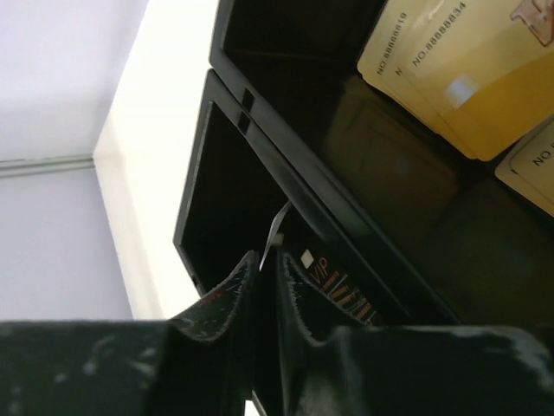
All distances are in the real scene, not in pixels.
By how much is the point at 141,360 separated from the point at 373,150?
0.097m

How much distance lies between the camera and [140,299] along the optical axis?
0.698 meters

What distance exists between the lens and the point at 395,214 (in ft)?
0.295

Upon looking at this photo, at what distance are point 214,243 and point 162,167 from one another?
265mm

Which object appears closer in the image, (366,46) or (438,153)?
(438,153)

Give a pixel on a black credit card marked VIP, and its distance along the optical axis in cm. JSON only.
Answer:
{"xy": [342, 290], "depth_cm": 19.0}

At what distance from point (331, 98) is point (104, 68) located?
0.509 m

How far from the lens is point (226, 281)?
0.346ft

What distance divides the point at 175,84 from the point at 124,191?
13.62 inches

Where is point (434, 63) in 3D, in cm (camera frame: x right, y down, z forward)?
(5.8, -5.4, 12.4)

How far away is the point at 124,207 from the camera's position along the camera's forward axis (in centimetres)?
66.2

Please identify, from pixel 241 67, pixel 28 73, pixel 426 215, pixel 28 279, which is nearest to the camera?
pixel 426 215

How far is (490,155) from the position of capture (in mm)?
115

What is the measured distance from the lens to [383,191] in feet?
0.313

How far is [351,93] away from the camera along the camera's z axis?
5.44 inches

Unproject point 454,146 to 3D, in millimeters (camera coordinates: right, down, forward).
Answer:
(67, -25, 128)

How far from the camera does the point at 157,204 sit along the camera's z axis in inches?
19.10

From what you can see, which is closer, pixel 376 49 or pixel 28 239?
pixel 376 49
